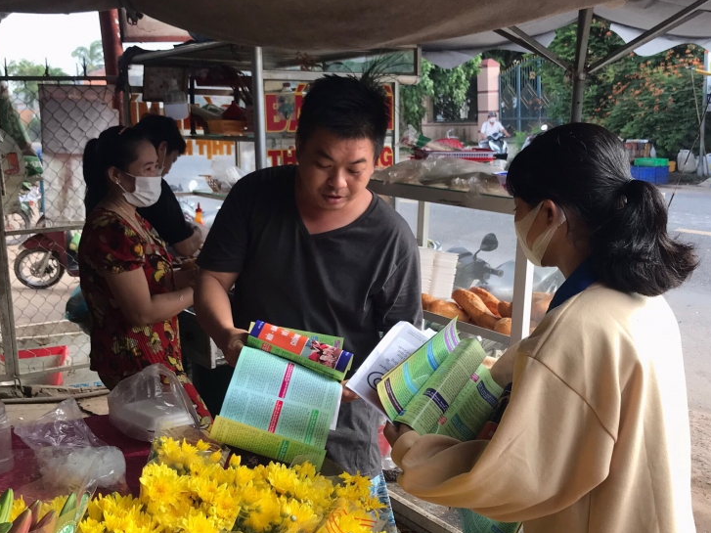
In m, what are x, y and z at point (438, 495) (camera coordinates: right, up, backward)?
(0.14, -0.39, -1.09)

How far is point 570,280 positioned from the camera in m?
1.13

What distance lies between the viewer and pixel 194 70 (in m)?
3.71

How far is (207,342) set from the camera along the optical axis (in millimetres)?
2945

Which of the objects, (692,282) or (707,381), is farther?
(692,282)

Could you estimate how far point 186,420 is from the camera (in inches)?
60.1

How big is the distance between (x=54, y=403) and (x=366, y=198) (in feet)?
6.99

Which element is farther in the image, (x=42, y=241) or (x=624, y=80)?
(x=624, y=80)

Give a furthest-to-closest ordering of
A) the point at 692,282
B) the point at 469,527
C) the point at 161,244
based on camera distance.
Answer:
the point at 692,282 > the point at 161,244 > the point at 469,527

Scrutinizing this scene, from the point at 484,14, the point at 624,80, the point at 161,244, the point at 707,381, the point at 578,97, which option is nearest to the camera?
the point at 484,14

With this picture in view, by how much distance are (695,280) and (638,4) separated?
427cm

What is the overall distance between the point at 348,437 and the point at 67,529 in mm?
1039

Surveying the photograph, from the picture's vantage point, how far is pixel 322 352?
1291 mm

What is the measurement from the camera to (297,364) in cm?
131

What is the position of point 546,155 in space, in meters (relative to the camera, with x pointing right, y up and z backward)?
(0.35, 0.20, -1.17)

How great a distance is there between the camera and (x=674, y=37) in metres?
4.51

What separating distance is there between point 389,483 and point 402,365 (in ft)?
6.07

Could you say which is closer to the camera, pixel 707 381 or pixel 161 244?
pixel 161 244

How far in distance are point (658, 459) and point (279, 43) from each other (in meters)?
1.66

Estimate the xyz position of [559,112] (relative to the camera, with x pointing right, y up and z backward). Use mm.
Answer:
(5994, 4501, -18649)

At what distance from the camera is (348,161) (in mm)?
1614

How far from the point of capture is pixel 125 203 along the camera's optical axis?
7.31 feet

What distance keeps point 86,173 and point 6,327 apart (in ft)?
5.55
